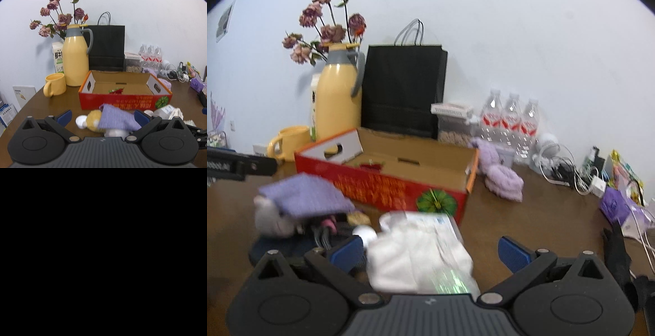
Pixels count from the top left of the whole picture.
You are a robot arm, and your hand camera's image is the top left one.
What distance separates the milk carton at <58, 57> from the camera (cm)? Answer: 52.2cm
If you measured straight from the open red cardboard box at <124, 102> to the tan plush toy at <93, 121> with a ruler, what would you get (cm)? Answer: 12.5cm
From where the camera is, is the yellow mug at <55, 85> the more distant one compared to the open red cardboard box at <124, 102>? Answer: Yes
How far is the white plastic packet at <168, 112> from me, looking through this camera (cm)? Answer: 23.8cm
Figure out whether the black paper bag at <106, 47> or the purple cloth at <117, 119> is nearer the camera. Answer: The purple cloth
